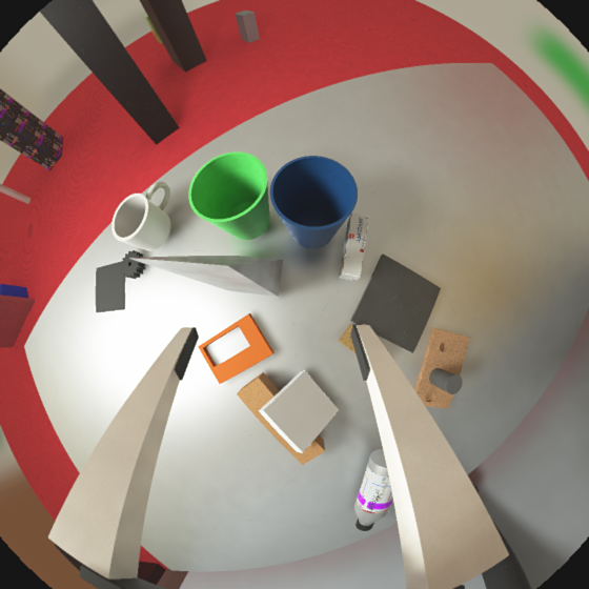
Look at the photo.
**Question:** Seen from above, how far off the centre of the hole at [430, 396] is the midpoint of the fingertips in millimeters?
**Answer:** 228

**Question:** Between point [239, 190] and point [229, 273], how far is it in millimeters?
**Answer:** 205

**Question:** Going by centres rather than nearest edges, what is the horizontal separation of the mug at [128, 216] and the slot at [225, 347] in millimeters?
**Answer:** 229

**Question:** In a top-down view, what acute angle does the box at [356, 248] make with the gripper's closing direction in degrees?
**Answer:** 77

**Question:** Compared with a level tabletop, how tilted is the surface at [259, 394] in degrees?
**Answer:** 0

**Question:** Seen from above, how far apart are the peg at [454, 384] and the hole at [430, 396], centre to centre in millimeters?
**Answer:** 31

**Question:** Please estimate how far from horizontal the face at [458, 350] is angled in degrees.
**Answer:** 0

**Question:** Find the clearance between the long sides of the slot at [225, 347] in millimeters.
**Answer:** 31

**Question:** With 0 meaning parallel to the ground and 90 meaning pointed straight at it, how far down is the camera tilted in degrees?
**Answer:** 84

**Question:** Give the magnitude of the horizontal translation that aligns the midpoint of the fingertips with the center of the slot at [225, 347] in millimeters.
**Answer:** 99

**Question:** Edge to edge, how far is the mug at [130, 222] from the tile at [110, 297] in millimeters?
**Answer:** 41

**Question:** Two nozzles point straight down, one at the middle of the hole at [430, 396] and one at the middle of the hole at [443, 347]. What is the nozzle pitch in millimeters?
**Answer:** 75

